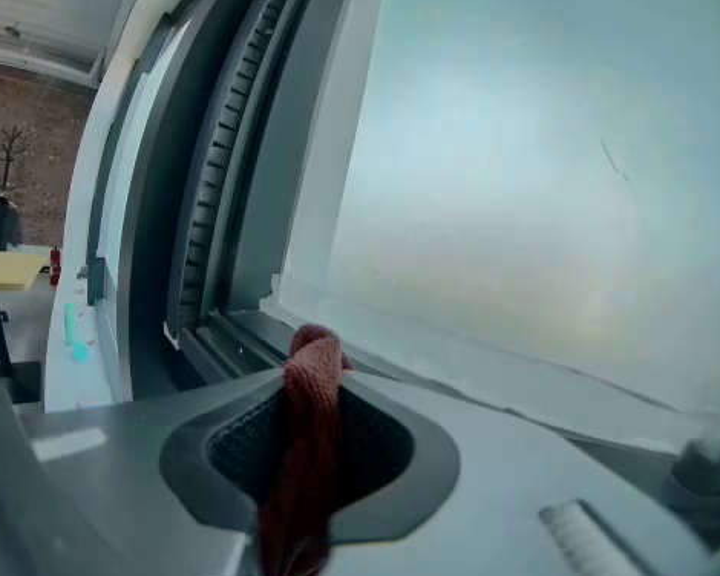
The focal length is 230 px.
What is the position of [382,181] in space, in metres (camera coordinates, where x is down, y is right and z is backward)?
(-0.075, 0.017, -0.156)

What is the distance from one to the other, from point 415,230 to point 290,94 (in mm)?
147

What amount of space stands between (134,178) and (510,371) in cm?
31.7

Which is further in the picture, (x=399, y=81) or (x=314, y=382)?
(x=399, y=81)

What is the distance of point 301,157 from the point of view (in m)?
0.177

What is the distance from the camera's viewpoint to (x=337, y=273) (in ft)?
0.579

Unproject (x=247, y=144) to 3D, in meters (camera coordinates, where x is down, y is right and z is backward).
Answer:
(-0.104, -0.080, -0.136)

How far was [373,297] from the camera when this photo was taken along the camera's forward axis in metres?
0.164

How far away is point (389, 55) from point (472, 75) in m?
0.075

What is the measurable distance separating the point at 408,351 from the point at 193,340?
14.6 centimetres

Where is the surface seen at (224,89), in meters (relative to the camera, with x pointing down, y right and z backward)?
(-0.140, -0.091, -0.110)

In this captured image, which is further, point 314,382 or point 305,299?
point 305,299

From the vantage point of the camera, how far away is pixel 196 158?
0.123 meters

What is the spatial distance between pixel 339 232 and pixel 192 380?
0.177 m

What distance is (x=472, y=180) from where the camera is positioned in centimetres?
13.0

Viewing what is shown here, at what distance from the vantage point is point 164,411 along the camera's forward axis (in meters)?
0.052

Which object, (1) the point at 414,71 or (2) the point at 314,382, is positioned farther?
(1) the point at 414,71

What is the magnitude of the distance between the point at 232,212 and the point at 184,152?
6.3 centimetres

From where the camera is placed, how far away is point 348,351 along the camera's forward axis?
6.57 inches

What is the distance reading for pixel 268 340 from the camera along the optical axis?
5.86 inches

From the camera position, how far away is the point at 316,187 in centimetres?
18.1

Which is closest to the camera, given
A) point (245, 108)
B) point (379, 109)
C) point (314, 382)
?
point (314, 382)

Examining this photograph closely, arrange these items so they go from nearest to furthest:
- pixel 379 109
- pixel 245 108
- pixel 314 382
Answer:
pixel 314 382 → pixel 245 108 → pixel 379 109
